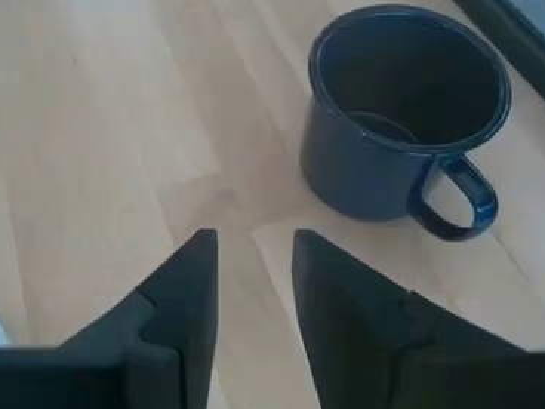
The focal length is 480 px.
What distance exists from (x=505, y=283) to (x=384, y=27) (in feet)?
0.551

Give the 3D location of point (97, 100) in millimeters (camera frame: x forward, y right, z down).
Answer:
(339, -130, -77)

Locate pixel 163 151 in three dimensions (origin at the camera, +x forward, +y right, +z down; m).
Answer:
(0.324, -0.076, -0.036)

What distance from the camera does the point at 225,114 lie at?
344 millimetres

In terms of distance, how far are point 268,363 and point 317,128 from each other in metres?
0.134

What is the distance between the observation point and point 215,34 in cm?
38.1

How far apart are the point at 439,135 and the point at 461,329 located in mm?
259

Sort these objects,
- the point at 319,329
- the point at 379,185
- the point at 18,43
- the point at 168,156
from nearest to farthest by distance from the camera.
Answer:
the point at 319,329 < the point at 379,185 < the point at 168,156 < the point at 18,43

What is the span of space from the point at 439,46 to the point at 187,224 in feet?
0.601

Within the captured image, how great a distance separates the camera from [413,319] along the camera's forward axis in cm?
6.9

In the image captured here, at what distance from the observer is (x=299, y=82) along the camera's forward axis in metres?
0.365

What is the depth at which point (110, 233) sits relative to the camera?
0.292 meters

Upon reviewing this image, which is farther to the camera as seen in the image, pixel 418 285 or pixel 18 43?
pixel 18 43

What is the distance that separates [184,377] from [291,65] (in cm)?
33.5

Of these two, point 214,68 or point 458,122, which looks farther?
point 214,68

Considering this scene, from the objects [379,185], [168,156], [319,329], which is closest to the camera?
[319,329]

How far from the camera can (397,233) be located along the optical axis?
1.031ft

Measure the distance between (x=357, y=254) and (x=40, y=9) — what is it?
12.69 inches

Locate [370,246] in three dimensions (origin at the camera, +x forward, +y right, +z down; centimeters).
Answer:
(30.8, 5.9, 2.6)

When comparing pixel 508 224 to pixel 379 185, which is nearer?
pixel 379 185

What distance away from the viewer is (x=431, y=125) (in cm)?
31.6

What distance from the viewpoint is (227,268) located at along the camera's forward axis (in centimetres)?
29.1

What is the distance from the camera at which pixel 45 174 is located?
0.305 meters
